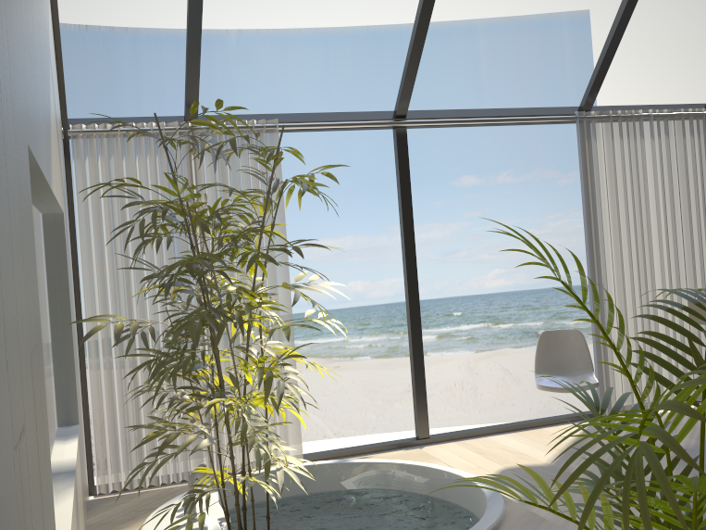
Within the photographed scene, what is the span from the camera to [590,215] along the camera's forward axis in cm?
555

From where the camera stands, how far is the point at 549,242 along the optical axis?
15936 mm

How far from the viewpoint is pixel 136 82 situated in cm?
1464

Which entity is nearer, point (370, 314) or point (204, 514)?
point (204, 514)

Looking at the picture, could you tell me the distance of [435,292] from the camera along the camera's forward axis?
15912mm

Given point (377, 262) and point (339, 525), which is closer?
point (339, 525)

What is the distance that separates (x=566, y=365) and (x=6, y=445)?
4.70 m

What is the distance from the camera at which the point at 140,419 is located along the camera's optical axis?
183 inches

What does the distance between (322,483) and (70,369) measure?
1473 millimetres

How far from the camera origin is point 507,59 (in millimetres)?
15858

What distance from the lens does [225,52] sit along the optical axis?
15207mm

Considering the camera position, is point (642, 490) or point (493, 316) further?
point (493, 316)

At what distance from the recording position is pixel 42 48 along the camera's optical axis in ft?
8.71

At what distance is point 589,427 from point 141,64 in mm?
11665

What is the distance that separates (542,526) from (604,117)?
10.5 ft

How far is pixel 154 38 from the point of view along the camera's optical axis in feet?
48.5

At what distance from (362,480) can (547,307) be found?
12162 millimetres

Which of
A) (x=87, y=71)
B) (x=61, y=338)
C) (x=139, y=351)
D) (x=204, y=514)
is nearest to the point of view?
(x=204, y=514)

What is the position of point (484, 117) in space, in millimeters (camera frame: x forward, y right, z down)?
(5429, 873, -981)

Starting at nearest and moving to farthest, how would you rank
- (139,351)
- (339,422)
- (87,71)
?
(139,351) → (87,71) → (339,422)

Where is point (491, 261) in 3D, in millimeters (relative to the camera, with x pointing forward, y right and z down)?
(15946, 2696, -66)

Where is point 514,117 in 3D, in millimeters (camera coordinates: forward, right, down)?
(5502, 1084, -994)

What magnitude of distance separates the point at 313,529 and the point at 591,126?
10.9ft
